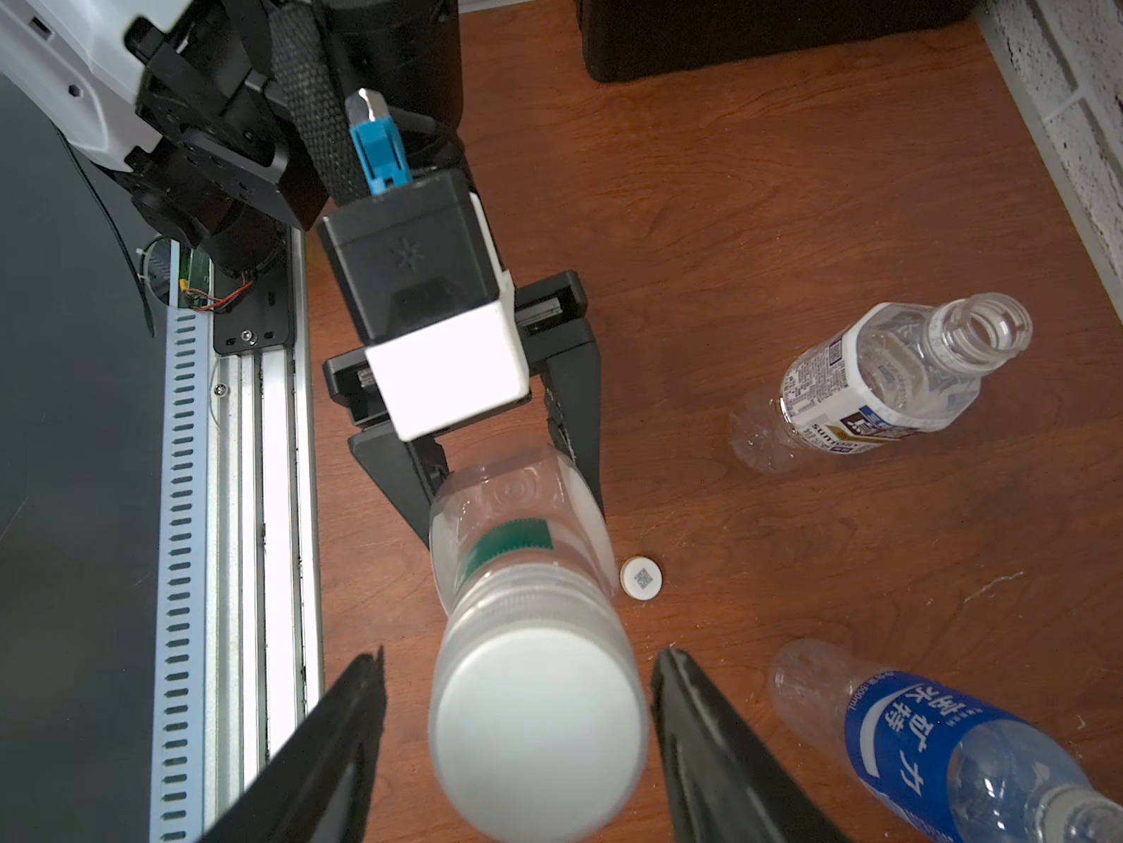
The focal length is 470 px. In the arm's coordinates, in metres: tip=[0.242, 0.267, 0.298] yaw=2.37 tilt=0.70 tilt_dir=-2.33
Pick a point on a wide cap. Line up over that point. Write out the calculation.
Wide cap: at (540, 730)
Where the gripper would land: (525, 683)
Gap right in the image ≈ 0.002 m
Gap up in the image ≈ -0.002 m
Image right, in the arm's axes = (cos(yaw), sin(yaw)) = (cos(2.37), sin(2.37)) = (-0.717, 0.697)
Image up, in the arm's axes = (-sin(yaw), cos(yaw)) = (-0.697, -0.717)
Move = gap right × image right + gap up × image up = 0.002 × (-0.717, 0.697) + (-0.002) × (-0.697, -0.717) = (0.000, 0.003) m
Target = tip + move = (0.242, 0.267) + (0.000, 0.003) = (0.242, 0.270) m
Distance to move = √(0.000² + 0.003²) = 0.003 m
Lined up to begin with (within 0.02 m)? 0.003 < 0.02, so yes
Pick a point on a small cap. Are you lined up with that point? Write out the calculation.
Small cap: at (642, 578)
Where the gripper would land: (525, 683)
Gap right in the image ≈ 0.086 m
Gap up in the image ≈ -0.004 m
Image right, in the arm's axes = (cos(yaw), sin(yaw)) = (cos(2.37), sin(2.37)) = (-0.717, 0.697)
Image up, in the arm's axes = (-sin(yaw), cos(yaw)) = (-0.697, -0.717)
Move = gap right × image right + gap up × image up = 0.086 × (-0.717, 0.697) + (-0.004) × (-0.697, -0.717) = (-0.059, 0.063) m
Target = tip + move = (0.242, 0.267) + (-0.059, 0.063) = (0.183, 0.330) m
Distance to move = √((-0.059)² + 0.063²) = 0.086 m
Lined up (within 0.02 m)? 0.086 ≥ 0.02, so no
